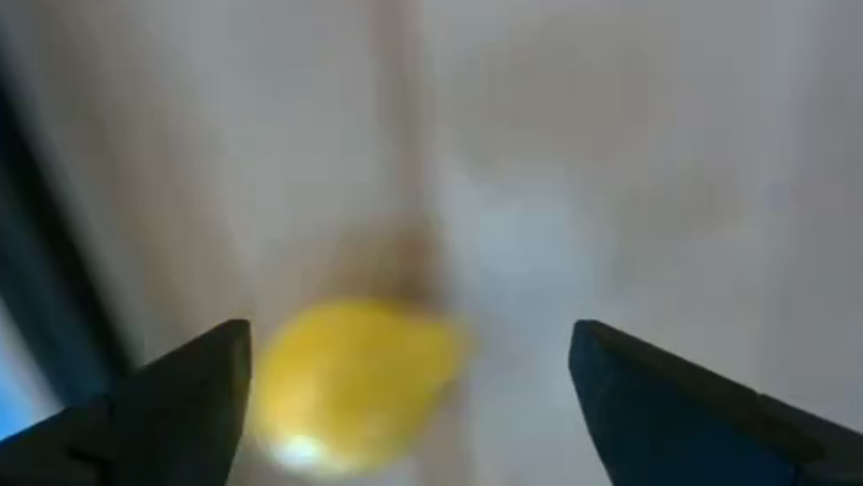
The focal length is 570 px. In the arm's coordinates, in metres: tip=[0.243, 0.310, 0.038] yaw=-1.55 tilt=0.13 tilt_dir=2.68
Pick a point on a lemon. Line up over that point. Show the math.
Lemon: at (353, 379)
Spot straight below the gripper: (422, 246)
Error right in the image ≈ -0.018 m
Error up in the image ≈ -0.033 m
Image right, in the arm's axes = (cos(yaw), sin(yaw)) = (cos(-1.55), sin(-1.55)) = (0.021, -1.000)
Image up, in the arm's axes = (-sin(yaw), cos(yaw)) = (1.000, 0.021)
Move = error right × image right + error up × image up = -0.018 × (0.021, -1.000) + (-0.033) × (1.000, 0.021) = (-0.033, 0.017) m
New position = tip + move = (0.243, 0.310) + (-0.033, 0.017) = (0.210, 0.327) m
Distance to move = √((-0.033)² + 0.017²) = 0.037 m
Lined up to begin with (within 0.02 m)? 0.037 ≥ 0.02, so no
